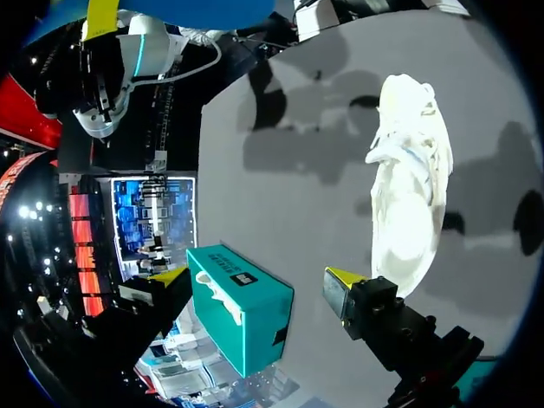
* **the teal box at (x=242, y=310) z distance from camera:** 31 centimetres
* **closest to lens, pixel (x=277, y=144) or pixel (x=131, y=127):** pixel (x=277, y=144)
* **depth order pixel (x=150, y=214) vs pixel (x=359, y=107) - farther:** pixel (x=150, y=214)
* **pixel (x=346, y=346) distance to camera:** 28 centimetres
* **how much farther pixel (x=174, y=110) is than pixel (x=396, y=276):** 171 centimetres
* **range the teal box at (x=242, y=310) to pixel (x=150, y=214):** 593 centimetres
